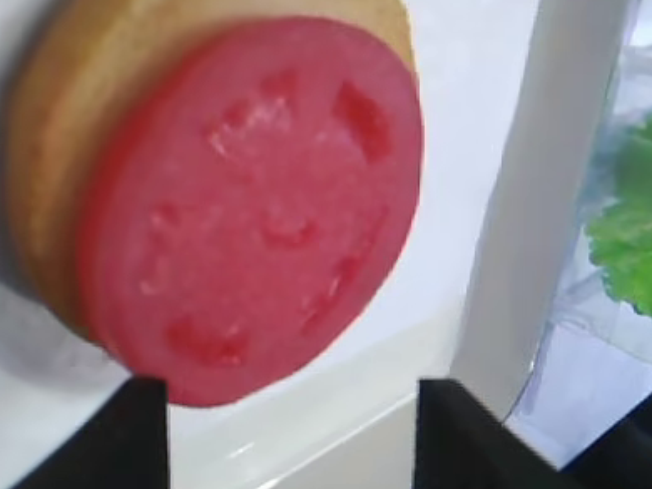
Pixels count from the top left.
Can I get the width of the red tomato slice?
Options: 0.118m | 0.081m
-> 0.081m
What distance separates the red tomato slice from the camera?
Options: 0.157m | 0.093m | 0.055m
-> 0.157m
